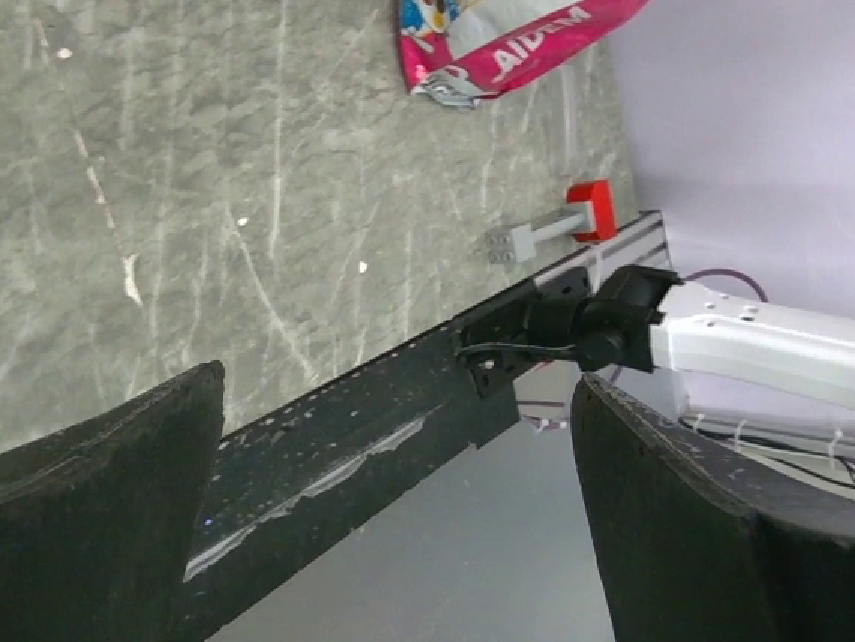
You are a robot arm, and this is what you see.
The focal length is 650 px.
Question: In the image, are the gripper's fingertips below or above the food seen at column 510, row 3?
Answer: In the image, the gripper's fingertips are below the food seen at column 510, row 3.

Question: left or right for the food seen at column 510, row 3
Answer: The food seen at column 510, row 3? right.

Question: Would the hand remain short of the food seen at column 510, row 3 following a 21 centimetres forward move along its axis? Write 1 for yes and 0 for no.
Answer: 1

